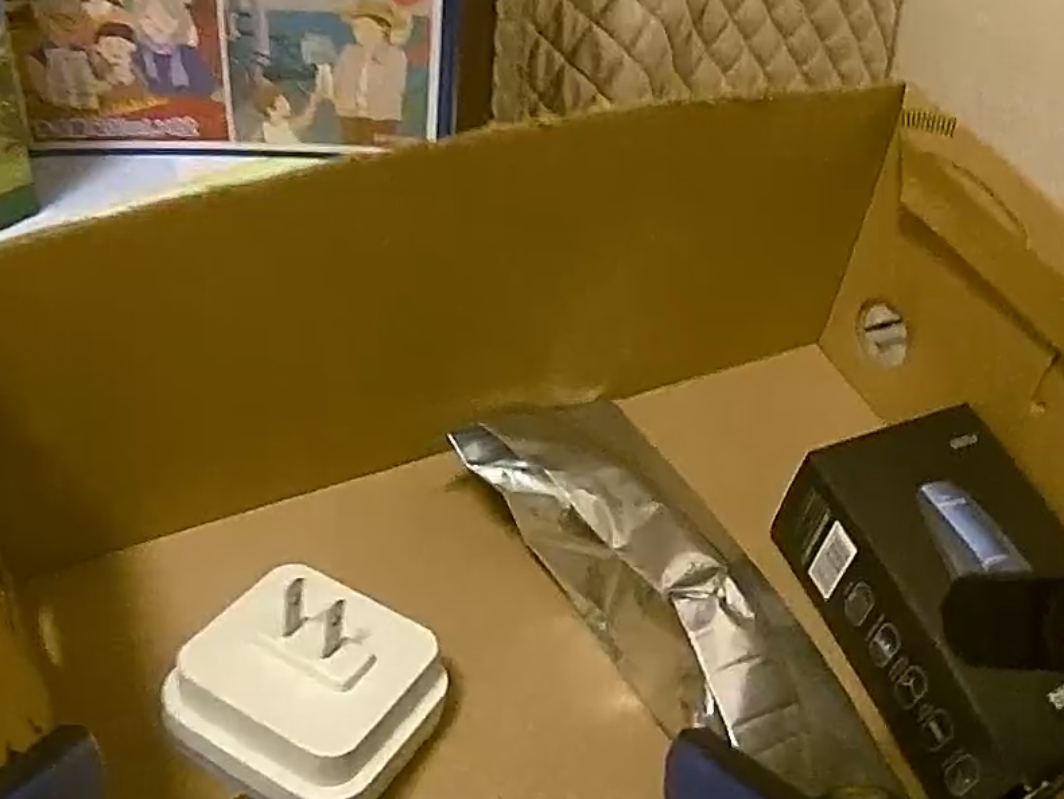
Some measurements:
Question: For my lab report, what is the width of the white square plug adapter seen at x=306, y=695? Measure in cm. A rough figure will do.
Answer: Probably around 6 cm.

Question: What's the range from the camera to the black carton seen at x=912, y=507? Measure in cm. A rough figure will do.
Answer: Depth: 28 cm.

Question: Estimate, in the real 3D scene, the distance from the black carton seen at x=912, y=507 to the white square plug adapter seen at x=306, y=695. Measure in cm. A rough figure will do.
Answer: It's about 19 cm.

